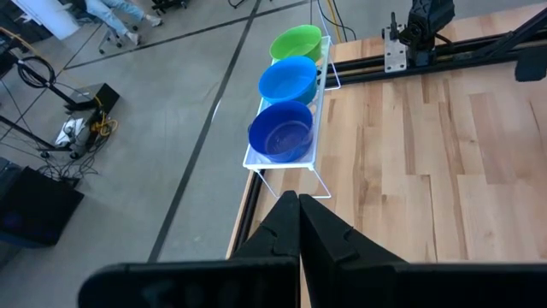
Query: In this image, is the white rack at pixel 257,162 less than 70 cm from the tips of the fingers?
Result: yes
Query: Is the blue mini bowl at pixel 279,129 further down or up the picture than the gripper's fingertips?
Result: up
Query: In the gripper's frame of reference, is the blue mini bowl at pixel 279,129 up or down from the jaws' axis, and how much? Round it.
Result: down: 8 cm
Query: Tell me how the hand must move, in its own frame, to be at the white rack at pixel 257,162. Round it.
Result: left: 4 cm / down: 13 cm / forward: 37 cm
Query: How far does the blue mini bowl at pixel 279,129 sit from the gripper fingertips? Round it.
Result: 43 cm
